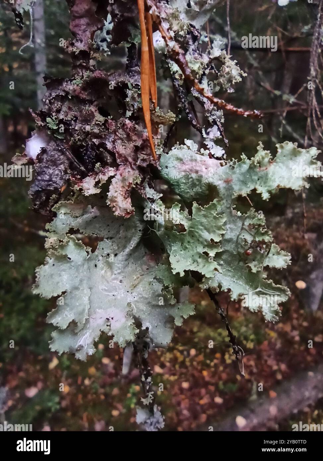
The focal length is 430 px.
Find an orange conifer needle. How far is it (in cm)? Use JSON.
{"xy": [152, 61], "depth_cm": 11.0}
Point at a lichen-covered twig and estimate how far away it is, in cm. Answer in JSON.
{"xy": [230, 333], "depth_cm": 13.3}
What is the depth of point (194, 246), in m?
0.109
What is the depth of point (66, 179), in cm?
11.6
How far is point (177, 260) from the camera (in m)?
0.108
